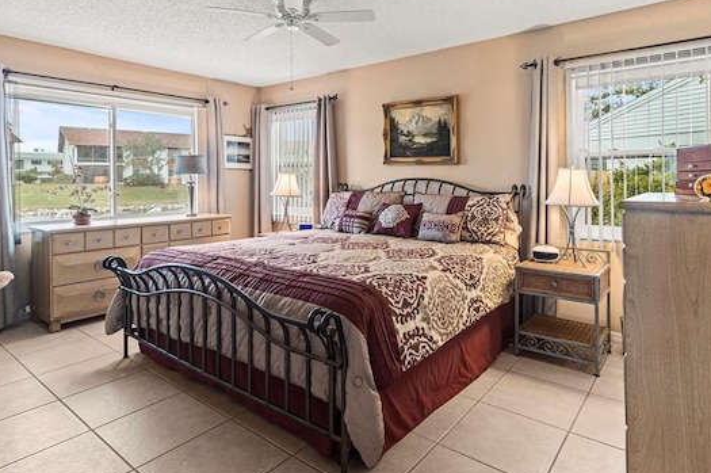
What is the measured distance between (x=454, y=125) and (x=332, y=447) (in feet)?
10.2

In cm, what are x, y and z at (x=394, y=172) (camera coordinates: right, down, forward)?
(43, -69, 471)

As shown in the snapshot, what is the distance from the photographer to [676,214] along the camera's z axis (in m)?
1.37

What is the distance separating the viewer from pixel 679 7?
305 centimetres

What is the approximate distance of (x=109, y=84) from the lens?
4549 mm

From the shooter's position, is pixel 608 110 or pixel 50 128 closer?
pixel 608 110

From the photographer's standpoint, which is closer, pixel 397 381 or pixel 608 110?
pixel 397 381

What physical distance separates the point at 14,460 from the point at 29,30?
3.46 metres

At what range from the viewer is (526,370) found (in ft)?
9.90

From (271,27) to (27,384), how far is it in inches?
112

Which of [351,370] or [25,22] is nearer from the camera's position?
[351,370]

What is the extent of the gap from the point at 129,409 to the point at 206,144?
12.0 ft

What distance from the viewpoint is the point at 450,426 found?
2.34 m

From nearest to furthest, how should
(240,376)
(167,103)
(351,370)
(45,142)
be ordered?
1. (351,370)
2. (240,376)
3. (45,142)
4. (167,103)

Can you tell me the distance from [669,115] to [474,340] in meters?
2.18

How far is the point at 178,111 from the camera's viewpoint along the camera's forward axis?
17.3 ft

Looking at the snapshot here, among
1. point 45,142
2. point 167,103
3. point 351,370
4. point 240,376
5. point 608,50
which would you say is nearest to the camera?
point 351,370

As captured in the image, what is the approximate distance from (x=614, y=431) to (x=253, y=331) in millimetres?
1931

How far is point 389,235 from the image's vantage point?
152 inches

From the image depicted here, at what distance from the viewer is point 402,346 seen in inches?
82.8

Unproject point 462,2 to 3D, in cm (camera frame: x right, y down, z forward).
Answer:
(77, -169, 312)

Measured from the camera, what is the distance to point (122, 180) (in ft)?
16.2

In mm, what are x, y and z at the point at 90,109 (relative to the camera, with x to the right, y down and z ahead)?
(-2771, -1332, 4592)
